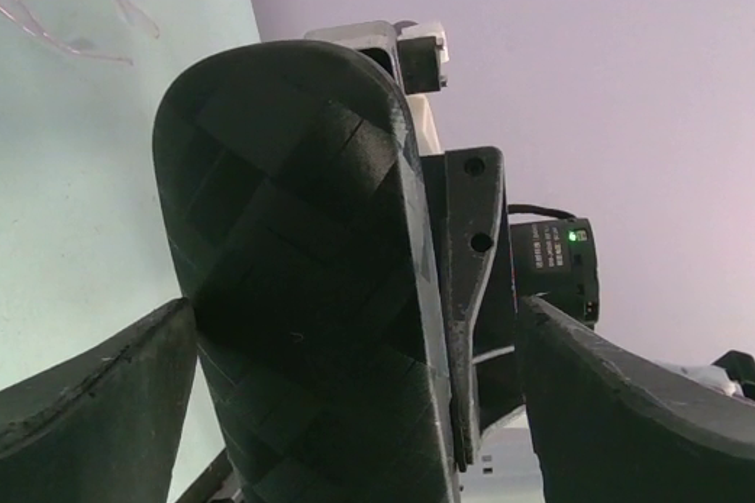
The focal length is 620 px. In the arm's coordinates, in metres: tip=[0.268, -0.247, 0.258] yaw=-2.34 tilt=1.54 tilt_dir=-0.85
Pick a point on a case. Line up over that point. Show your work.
Case: pixel (309, 263)
Where the gripper would land: (354, 310)
Offset right in the picture ≈ -0.020 m
Offset up in the picture ≈ 0.002 m
Picture right, in the arm's axes = (cos(yaw), sin(yaw)) = (cos(-2.34), sin(-2.34)) = (-0.696, -0.718)
Picture up, in the arm's axes = (-sin(yaw), cos(yaw)) = (0.718, -0.696)
Move = offset right * picture right + offset up * picture up = -0.020 * (-0.696, -0.718) + 0.002 * (0.718, -0.696) = (0.015, 0.013) m
Target = tip + move = (0.268, -0.247) + (0.015, 0.013) = (0.283, -0.234) m
Length of the move = sqrt(0.015^2 + 0.013^2) = 0.01985 m
Lined up before the move (within 0.02 m)? 0.01985 < 0.02, so yes
